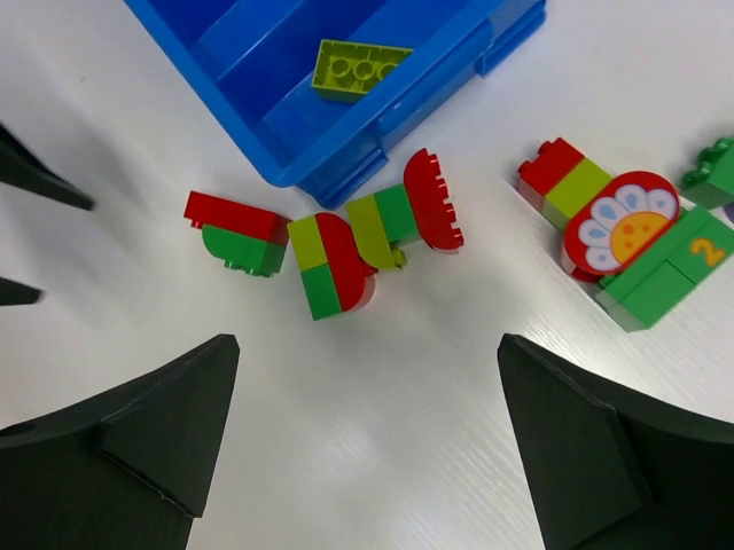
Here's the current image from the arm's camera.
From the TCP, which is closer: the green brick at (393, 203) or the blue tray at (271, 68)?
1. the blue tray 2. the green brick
2
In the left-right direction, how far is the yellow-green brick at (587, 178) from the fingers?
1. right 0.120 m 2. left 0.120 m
1
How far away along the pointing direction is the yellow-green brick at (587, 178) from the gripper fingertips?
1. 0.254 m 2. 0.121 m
2
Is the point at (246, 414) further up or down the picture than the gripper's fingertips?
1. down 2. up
1
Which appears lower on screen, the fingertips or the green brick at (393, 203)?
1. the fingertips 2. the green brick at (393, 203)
1
